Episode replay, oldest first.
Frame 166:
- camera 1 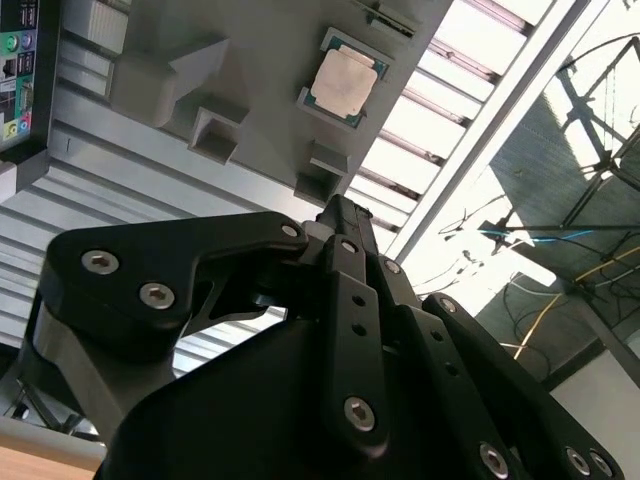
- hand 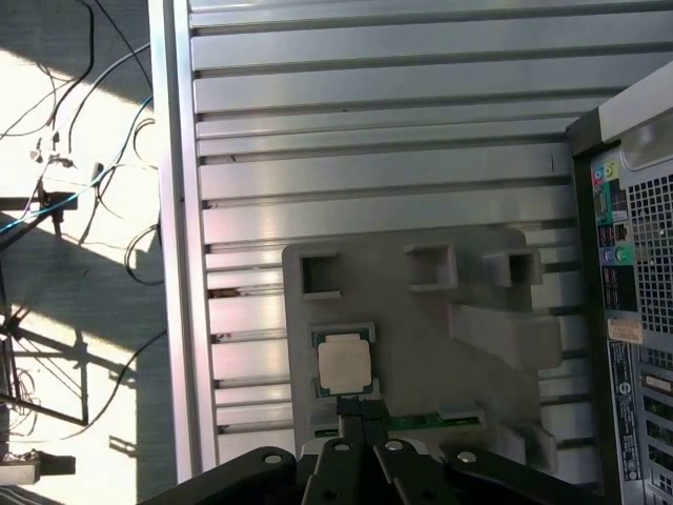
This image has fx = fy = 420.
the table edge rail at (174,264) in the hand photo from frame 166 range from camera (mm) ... 365
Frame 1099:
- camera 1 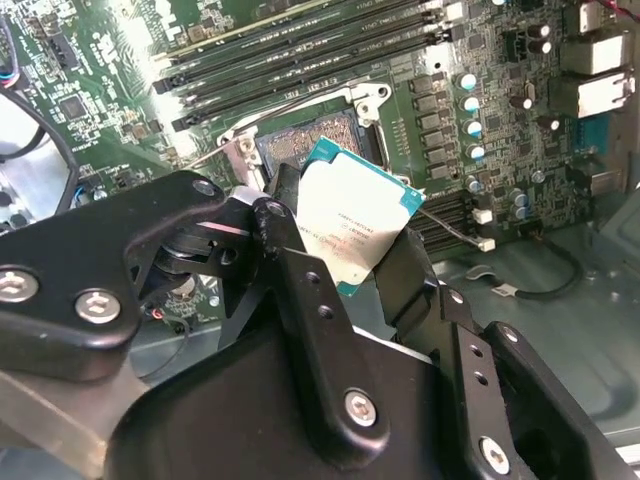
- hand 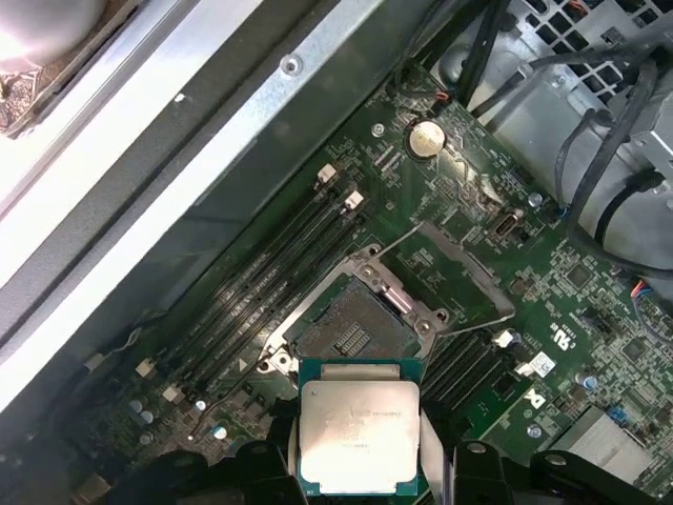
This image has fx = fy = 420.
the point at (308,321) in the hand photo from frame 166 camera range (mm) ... 361
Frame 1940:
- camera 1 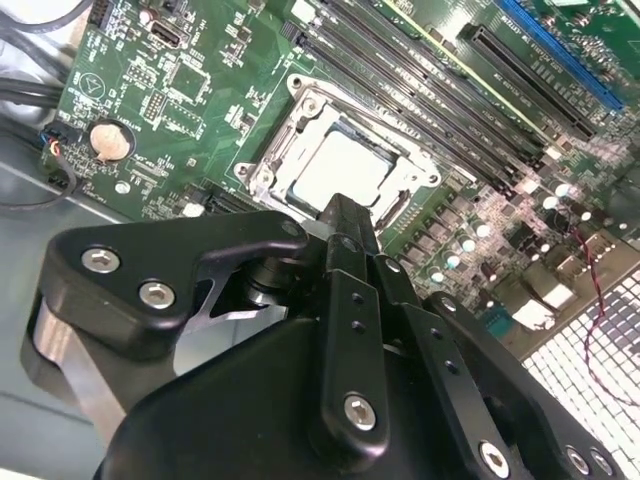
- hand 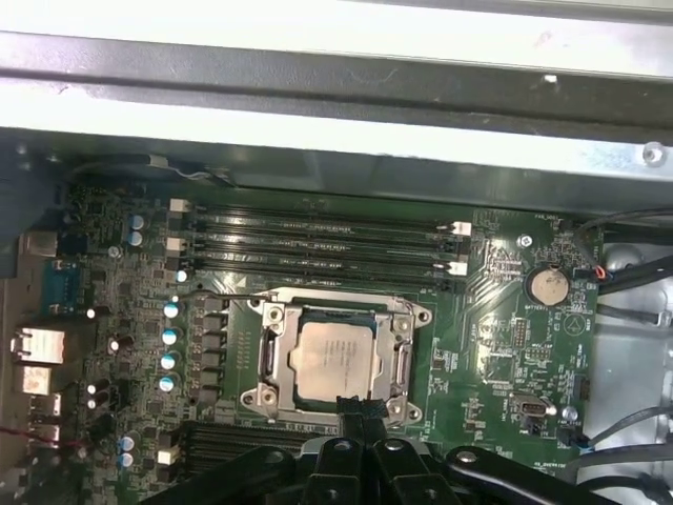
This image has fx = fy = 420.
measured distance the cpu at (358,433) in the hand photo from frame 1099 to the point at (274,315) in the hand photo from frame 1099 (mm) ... 114
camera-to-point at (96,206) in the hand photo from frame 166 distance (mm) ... 1184
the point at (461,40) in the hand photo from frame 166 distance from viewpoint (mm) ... 381
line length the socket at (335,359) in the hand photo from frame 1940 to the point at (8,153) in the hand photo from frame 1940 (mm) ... 175
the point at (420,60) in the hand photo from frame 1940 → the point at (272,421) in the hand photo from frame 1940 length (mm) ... 213
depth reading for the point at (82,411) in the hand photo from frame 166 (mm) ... 1166
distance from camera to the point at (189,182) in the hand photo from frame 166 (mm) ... 368
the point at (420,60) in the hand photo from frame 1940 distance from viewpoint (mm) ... 80
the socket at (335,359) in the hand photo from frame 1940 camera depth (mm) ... 229
